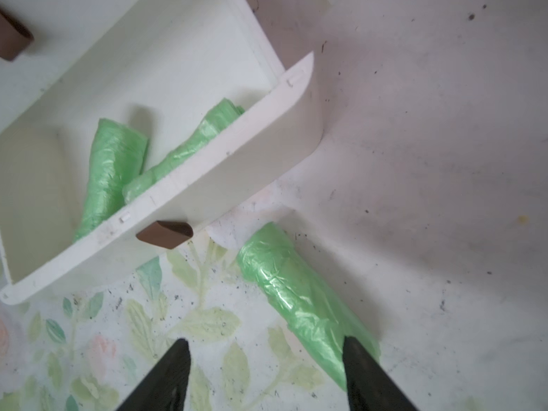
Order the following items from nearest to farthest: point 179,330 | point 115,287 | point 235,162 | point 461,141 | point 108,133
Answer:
point 235,162
point 461,141
point 108,133
point 179,330
point 115,287

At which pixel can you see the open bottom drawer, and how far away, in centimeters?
(225, 164), 13.2 centimeters

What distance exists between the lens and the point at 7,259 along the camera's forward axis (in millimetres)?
168

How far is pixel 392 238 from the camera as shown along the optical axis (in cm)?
17.0

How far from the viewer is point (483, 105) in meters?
0.162

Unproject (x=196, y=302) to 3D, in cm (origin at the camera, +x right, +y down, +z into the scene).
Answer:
(-7.0, 8.2, 20.7)

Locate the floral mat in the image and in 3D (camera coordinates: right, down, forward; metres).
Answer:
(97,340), at (-0.185, 0.131, 0.234)

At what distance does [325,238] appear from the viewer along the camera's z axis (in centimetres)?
18.2

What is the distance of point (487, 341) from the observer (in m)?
0.151

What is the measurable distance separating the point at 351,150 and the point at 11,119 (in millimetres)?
260

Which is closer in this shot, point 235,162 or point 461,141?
point 235,162

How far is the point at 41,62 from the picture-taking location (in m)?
0.151

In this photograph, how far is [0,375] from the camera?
0.273 m

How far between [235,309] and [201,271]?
0.043 meters

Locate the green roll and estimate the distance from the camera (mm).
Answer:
(291, 296), 150 mm

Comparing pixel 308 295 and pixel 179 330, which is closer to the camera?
pixel 308 295

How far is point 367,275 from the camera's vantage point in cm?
17.2

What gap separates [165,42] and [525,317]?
0.331m

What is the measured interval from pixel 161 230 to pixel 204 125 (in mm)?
74

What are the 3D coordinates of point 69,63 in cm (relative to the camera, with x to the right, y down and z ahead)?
(-14.1, -9.1, 15.9)
